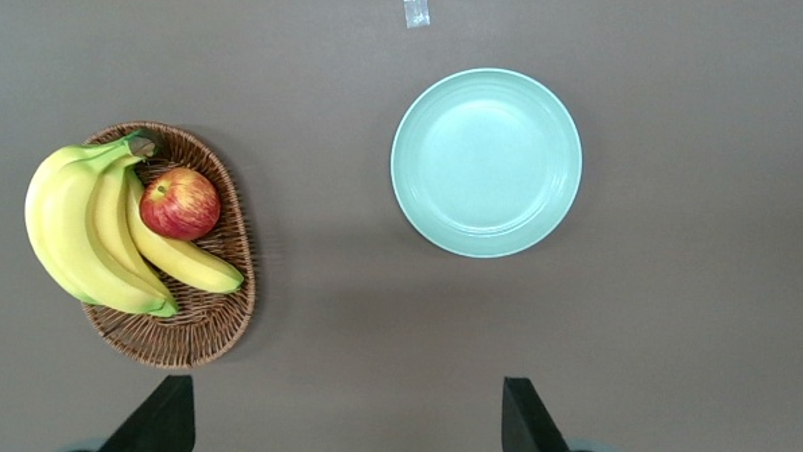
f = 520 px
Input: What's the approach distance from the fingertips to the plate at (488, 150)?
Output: The plate at (488, 150): 403 mm.
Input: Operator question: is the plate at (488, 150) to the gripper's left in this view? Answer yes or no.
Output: No.
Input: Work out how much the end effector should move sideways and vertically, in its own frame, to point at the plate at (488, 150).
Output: Go 122 mm to the right and 70 mm up.
